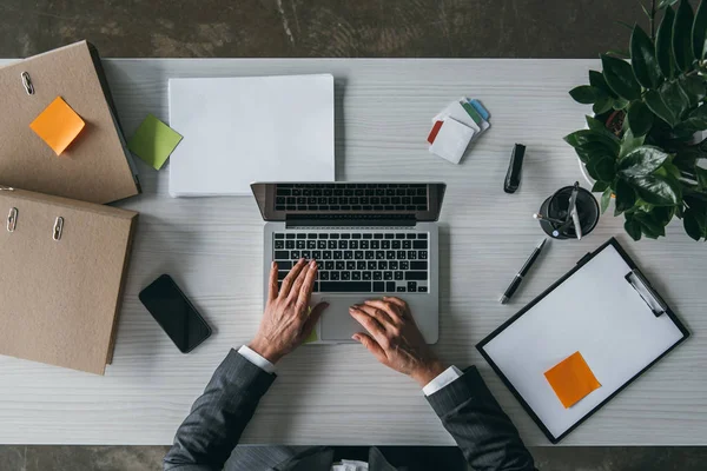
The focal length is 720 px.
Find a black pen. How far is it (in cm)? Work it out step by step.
Pixel: (522, 272)
Edge pixels: (501, 303), (546, 238)
Span in pixels = sqrt((546 - 501)**2 + (303 - 238)**2) = 79 px
True span ~ 14.6 cm
Depth = focal length * true span / span in pixels = 720 * 14.6 / 79 = 133.1 cm
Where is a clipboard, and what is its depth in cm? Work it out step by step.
Pixel: (587, 330)
Edge pixels: (511, 391), (651, 287)
Span in pixels = sqrt((651 - 511)**2 + (391 - 287)**2) = 174 px
True span ~ 31.8 cm
Depth = focal length * true span / span in pixels = 720 * 31.8 / 174 = 131.6 cm
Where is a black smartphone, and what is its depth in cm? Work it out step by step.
Pixel: (174, 313)
Edge pixels: (152, 283), (199, 344)
Span in pixels = sqrt((199 - 152)**2 + (344 - 283)**2) = 77 px
True span ~ 14.4 cm
Depth = focal length * true span / span in pixels = 720 * 14.4 / 77 = 134.6 cm
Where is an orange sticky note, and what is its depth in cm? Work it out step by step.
Pixel: (58, 125)
Edge pixels: (55, 153), (60, 97)
Span in pixels = sqrt((60 - 55)**2 + (153 - 97)**2) = 56 px
True span ~ 10.3 cm
Depth = focal length * true span / span in pixels = 720 * 10.3 / 56 = 132.4 cm
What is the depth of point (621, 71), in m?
1.086
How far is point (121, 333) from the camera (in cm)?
135.4
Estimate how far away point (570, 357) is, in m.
1.321
